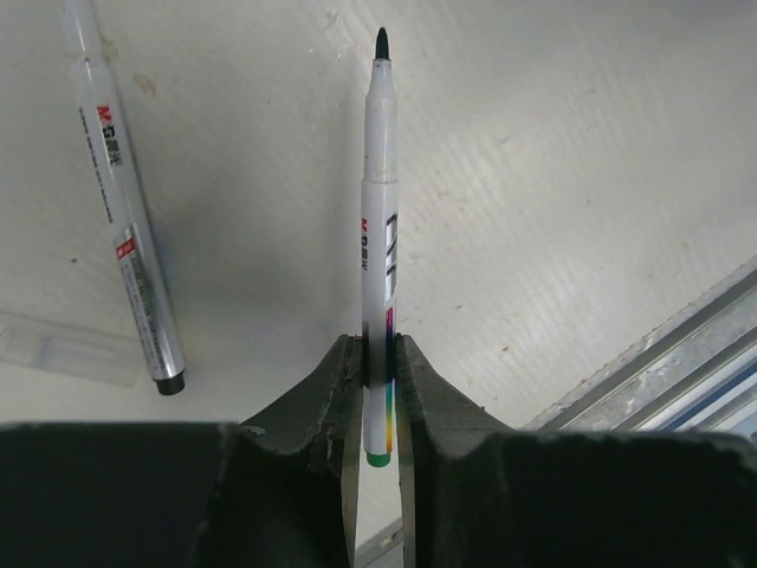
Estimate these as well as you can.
To tow the short white pen at (x=380, y=174) farther from the black cap at (x=172, y=385), which way should the robot drag it, left or right? Return JSON.
Answer:
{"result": "right"}
From the camera's view, which of the two is not the leftmost: the black cap at (x=172, y=385) or the short white pen at (x=380, y=174)? Return JSON.
Answer:
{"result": "the short white pen"}
